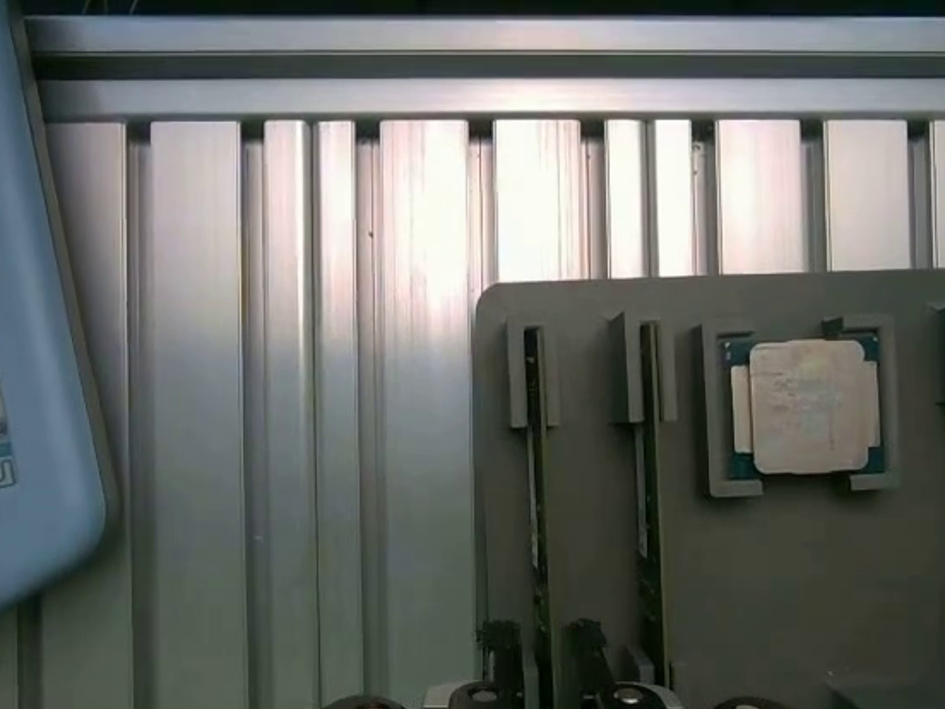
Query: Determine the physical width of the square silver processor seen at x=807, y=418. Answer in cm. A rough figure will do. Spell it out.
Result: Five centimetres
